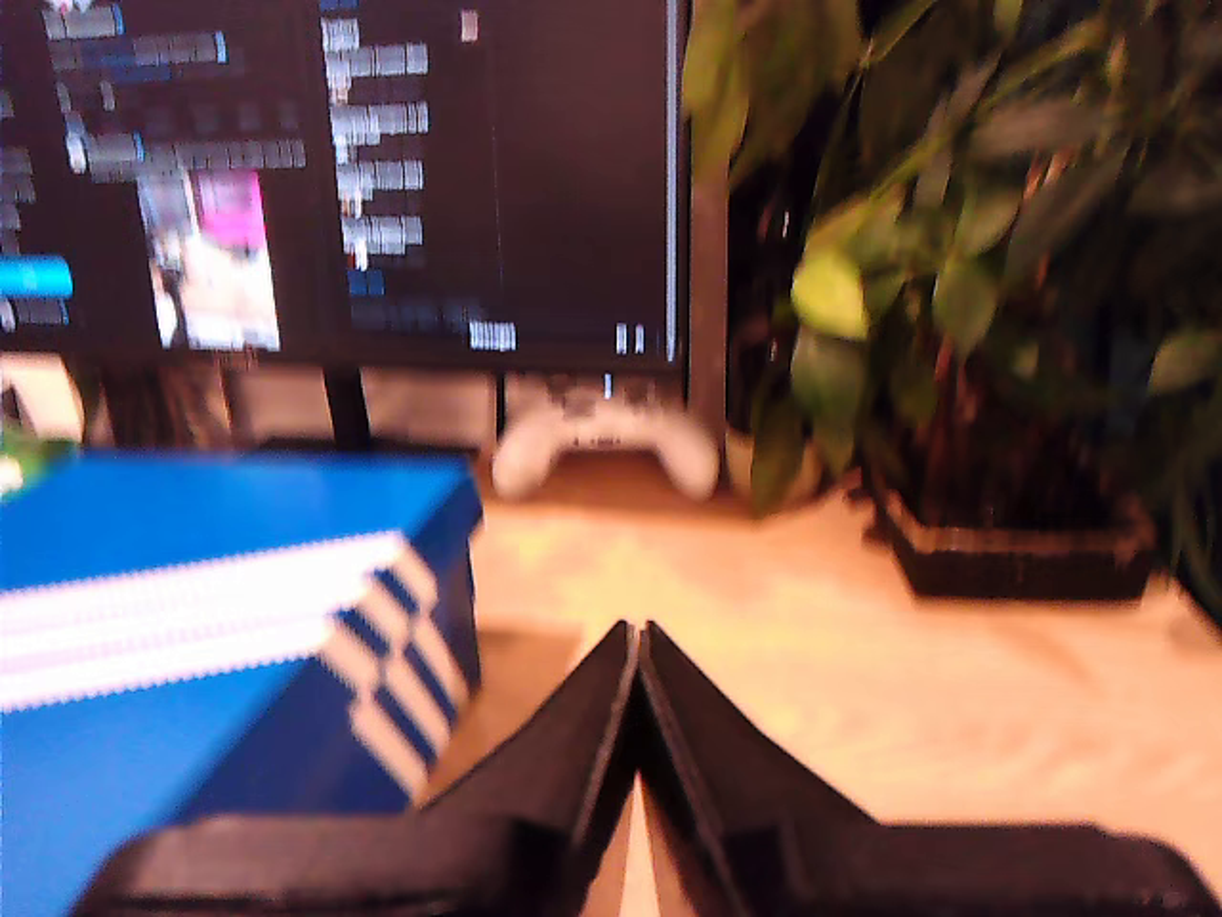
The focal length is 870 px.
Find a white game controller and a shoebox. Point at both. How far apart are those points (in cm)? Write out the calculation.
White game controller: pixel (604, 421), depth ≈ 60.5 cm
Shoebox: pixel (193, 633), depth ≈ 26.4 cm
Offset across the image ≈ 14.1 cm
Depth offset = 60.5 - 26.4 = 34.1 cm
Distance = sqrt(offset across the image^2 + depth offset^2) = sqrt(14.1^2 + 34.1^2) = 36.9 cm
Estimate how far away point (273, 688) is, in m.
0.241
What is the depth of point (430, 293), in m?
0.490
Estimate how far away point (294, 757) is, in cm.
25.2
